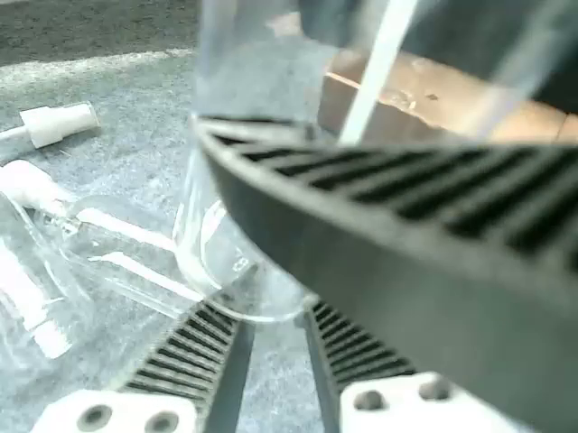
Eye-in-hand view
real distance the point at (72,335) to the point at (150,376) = 13.2 cm
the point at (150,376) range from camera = 8.8 cm
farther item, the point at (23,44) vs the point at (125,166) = the point at (23,44)
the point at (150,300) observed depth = 20.8 cm
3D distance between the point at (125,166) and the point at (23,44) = 16.8 cm
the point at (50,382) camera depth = 18.2 cm
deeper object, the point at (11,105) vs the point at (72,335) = the point at (11,105)
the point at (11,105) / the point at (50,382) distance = 20.4 cm
